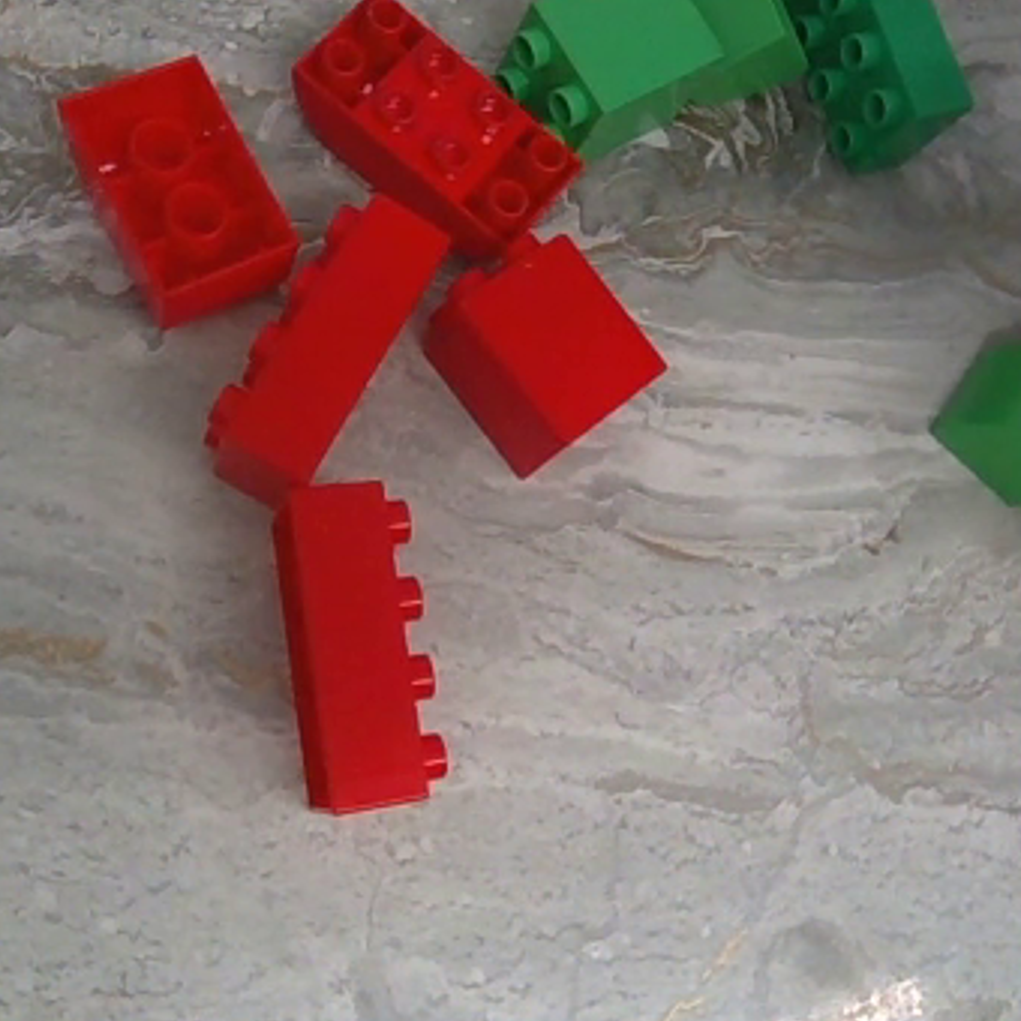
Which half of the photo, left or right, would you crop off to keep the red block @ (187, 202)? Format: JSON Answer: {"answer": "right"}
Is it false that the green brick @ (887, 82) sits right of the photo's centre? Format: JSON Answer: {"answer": "no"}
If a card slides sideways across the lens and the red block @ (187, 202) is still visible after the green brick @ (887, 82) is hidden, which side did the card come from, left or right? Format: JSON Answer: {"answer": "right"}
